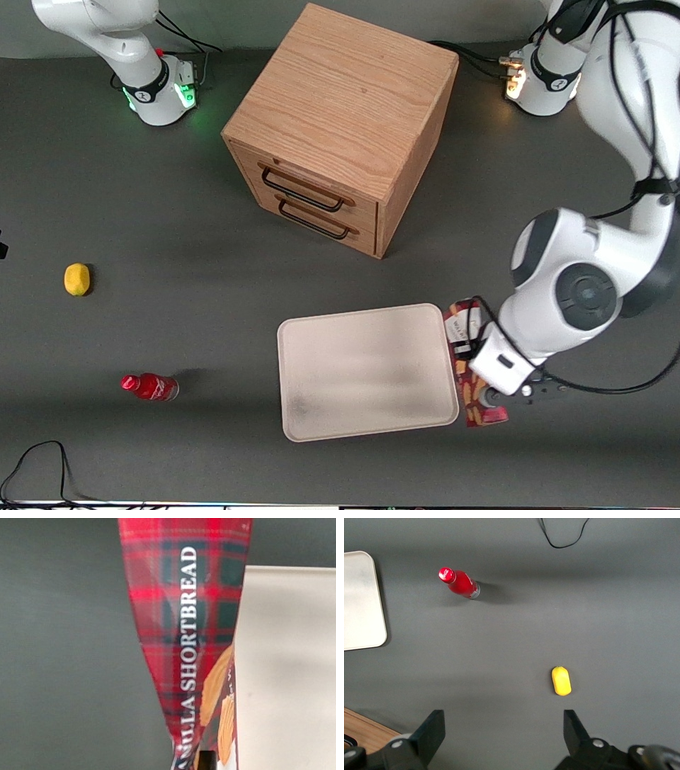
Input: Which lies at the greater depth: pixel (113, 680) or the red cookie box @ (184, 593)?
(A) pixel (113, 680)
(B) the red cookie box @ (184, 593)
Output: (A) pixel (113, 680)
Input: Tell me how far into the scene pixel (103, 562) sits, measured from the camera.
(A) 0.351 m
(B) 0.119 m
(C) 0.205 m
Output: (A) 0.351 m
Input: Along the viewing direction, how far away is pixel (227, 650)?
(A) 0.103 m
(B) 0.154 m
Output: (A) 0.103 m
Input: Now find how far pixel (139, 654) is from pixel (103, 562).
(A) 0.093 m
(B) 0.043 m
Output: (A) 0.093 m
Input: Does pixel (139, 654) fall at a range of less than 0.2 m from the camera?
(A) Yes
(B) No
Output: (B) No
